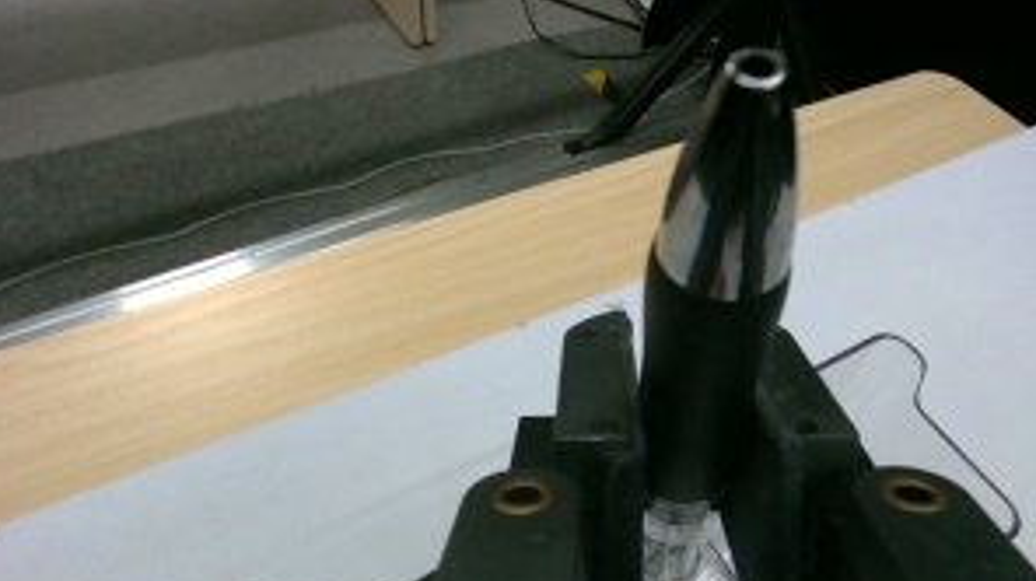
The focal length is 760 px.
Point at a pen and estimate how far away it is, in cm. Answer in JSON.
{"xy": [726, 236], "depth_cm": 6.8}
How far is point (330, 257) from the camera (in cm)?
37.4
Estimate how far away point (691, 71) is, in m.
1.61
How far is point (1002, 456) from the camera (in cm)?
31.7
